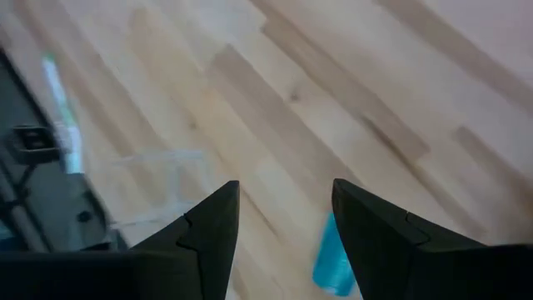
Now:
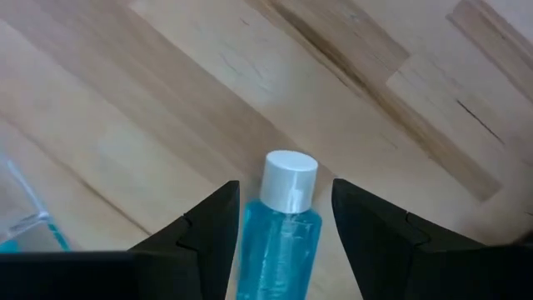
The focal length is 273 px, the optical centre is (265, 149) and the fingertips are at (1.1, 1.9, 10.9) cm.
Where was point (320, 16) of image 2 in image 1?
[384, 124]
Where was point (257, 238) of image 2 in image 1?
[332, 243]
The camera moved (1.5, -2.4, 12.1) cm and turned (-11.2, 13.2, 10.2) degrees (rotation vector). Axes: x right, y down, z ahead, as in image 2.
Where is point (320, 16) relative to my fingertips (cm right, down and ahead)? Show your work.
Same point in image 1: (384, 124)
Lens distortion: small
Without the rotation = (384, 124) rotated by (11.2, -13.2, -10.2) degrees = (308, 57)
Parallax in y = 57 - 16 = 41 px
Pixels from centre = 57 - 149 = -92 px
Depth = (focal length * move down - pixels from centre * move ahead) / parallax = (273 * (-2.4) - (-92) * 12.1) / 41 = (-655.2 - (-1113.2)) / 41 = 458 / 41 = 11.2 cm
Right of the camera = (x - centre x) * depth / focal length = (320 - 265) * 11.2 / 273 = 2.3 cm
Down from the camera = (y - centre y) * depth / focal length = (16 - 149) * 11.2 / 273 = -5.5 cm
From the fingertips = (right, down, depth) - fingertips = (2.3, -5.5, 11.2) - (1.1, 1.9, 10.9) = (1.2, -7.4, 0.3) cm
Would closing now pinch that exact spot? no
